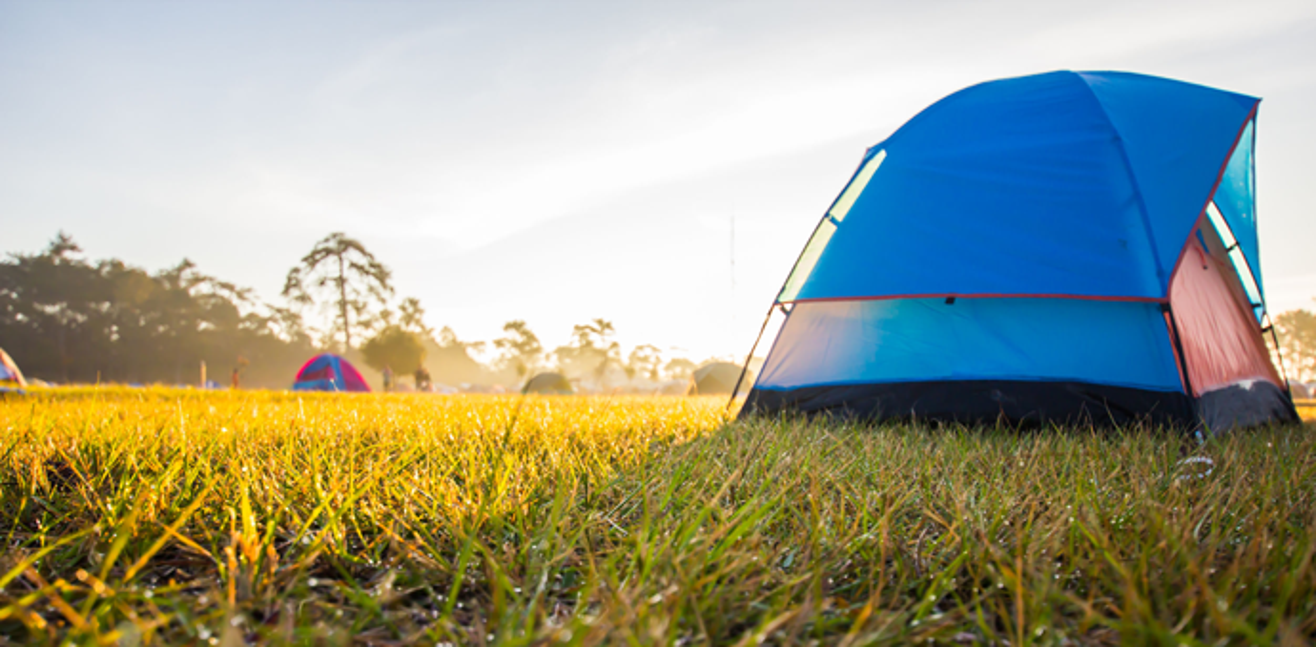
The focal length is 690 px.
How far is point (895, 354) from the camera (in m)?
2.887
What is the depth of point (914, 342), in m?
2.864
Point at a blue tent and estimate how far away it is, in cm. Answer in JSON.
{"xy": [1038, 264], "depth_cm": 260.0}
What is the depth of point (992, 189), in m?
2.817
